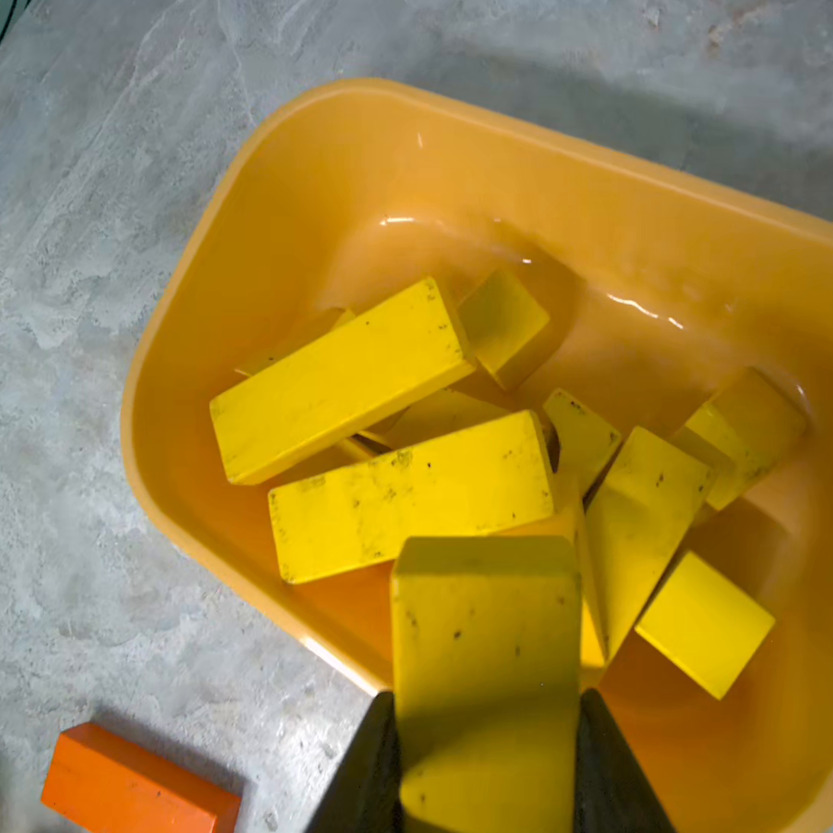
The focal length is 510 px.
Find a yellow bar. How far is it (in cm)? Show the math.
Position in the image: (485, 648)
Endpoints: (395, 711), (579, 711)
Size in the image = 579 - 395 = 184 px
True size ≈ 2.8 cm
Distance = focal length · true size / size in the image = 510 · 2.8 / 184 = 7.8 cm
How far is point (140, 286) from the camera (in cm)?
26.4
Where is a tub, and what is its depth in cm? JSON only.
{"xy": [606, 158], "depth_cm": 15.4}
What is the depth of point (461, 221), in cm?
21.7
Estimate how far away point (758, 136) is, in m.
0.210
